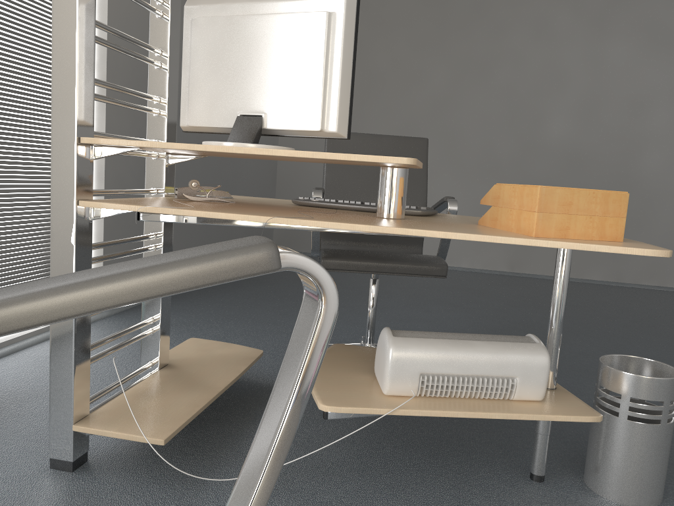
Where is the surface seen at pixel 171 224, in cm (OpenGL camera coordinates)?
(-57, 10, -200)

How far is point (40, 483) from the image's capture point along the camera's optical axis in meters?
1.50

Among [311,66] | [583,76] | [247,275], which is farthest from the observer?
[583,76]

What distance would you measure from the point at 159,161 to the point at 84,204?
49cm

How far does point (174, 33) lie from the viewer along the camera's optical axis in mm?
1890

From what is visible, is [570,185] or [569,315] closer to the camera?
[569,315]

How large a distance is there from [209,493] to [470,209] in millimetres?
4653

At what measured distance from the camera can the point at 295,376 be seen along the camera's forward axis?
44 cm

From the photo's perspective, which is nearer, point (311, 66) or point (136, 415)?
point (311, 66)

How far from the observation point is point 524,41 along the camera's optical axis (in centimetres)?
547

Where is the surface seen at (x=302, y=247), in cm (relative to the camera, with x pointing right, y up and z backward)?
(-36, 6, -611)

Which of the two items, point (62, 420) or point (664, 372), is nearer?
point (62, 420)

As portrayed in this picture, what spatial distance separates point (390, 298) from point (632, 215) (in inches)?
110

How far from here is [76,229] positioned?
1.48 meters

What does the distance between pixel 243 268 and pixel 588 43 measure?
19.2 feet

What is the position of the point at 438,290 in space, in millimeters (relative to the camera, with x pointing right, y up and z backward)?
(798, -299, -4613)

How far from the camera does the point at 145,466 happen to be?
64.0 inches

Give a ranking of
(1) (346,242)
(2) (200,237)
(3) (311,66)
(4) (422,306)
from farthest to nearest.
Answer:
(2) (200,237), (4) (422,306), (1) (346,242), (3) (311,66)

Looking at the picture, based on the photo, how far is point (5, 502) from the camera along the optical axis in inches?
55.7

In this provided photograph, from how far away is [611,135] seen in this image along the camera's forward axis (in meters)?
5.43

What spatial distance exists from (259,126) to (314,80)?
0.19 m

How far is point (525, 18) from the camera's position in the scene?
5.45 metres

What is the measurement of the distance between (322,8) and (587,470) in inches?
58.2
